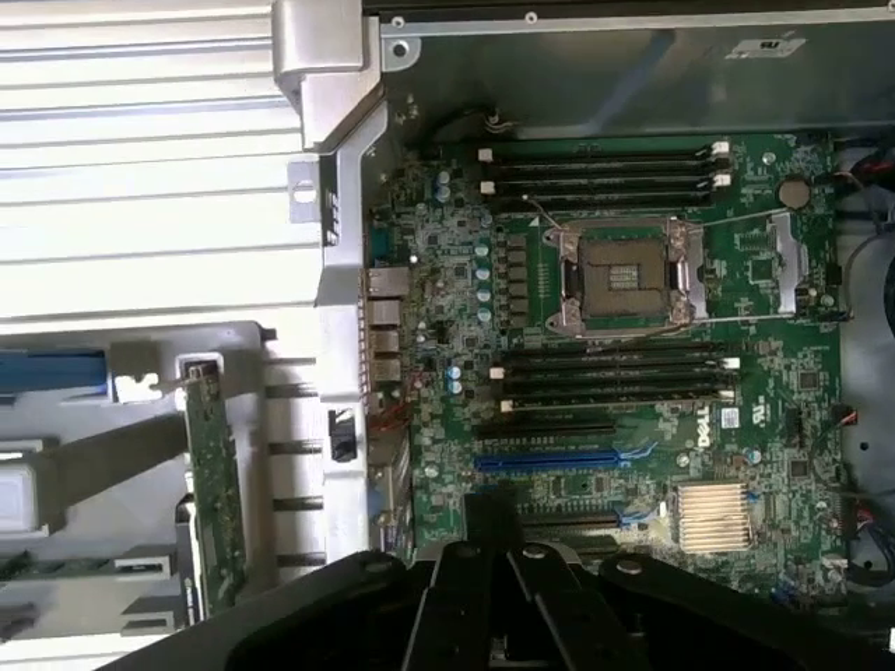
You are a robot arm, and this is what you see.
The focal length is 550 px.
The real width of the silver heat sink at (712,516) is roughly 46 millimeters.
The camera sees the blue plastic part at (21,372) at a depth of 270 millimeters.
